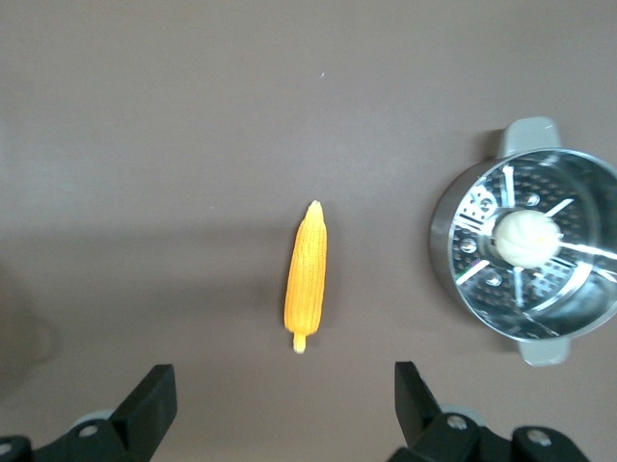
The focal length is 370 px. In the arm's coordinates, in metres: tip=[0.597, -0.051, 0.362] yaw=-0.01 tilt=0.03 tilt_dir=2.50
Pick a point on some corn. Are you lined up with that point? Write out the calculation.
Corn: pixel (307, 271)
Going straight down, the gripper lands at: (306, 252)
Gap right in the image ≈ 0.000 m
Gap up in the image ≈ -0.025 m
Image right, in the arm's axes = (cos(yaw), sin(yaw)) = (cos(-0.01), sin(-0.01)) = (1.000, -0.010)
Image up, in the arm's axes = (-sin(yaw), cos(yaw)) = (0.010, 1.000)
Move = gap right × image right + gap up × image up = 0.000 × (1.000, -0.010) + (-0.025) × (0.010, 1.000) = (0.000, -0.025) m
Target = tip + move = (0.597, -0.051) + (0.000, -0.025) = (0.597, -0.076) m
Distance to move = √(0.000² + (-0.025)²) = 0.025 m
Lined up (within 0.02 m)? 0.025 ≥ 0.02, so no
